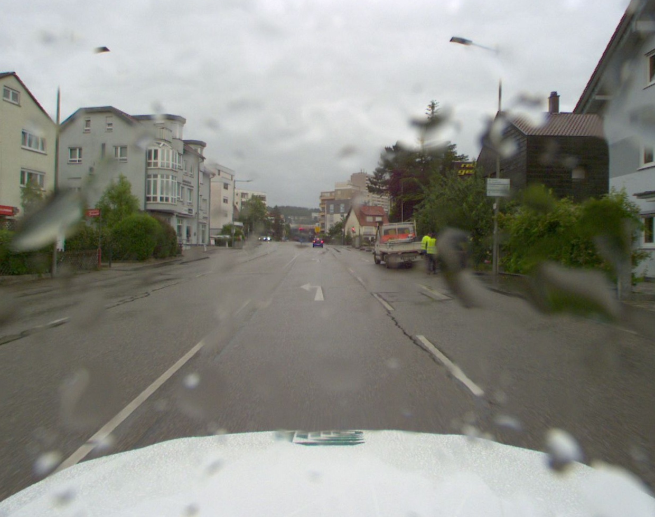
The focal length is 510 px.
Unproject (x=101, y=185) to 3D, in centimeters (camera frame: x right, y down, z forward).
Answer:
(-2005, -642, 4445)

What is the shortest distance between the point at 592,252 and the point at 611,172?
9.66m

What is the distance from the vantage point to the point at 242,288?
15.6 m

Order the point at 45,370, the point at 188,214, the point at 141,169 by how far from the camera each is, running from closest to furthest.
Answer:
the point at 45,370 < the point at 141,169 < the point at 188,214

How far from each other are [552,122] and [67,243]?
28934mm

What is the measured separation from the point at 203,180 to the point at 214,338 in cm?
5856

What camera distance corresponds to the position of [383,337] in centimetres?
793

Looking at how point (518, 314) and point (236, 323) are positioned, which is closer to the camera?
point (236, 323)

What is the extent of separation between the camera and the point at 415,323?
9278 mm

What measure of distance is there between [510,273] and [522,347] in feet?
38.9

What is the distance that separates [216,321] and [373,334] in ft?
10.3

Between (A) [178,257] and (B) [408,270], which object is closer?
(B) [408,270]

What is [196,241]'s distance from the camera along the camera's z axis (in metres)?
54.6

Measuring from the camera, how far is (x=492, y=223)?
23924mm

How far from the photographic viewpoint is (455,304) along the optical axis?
1176cm

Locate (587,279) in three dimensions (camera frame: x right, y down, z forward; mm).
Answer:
(6703, 525, 13553)

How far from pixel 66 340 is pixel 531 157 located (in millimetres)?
26080

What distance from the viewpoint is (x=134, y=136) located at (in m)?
44.0

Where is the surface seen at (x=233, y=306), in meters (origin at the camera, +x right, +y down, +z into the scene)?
(-2.19, 1.06, 11.73)

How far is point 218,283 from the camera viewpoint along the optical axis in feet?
58.0

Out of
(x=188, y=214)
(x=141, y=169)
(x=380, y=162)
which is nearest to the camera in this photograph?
(x=141, y=169)

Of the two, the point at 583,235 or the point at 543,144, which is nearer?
the point at 583,235

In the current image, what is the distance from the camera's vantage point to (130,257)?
102 ft
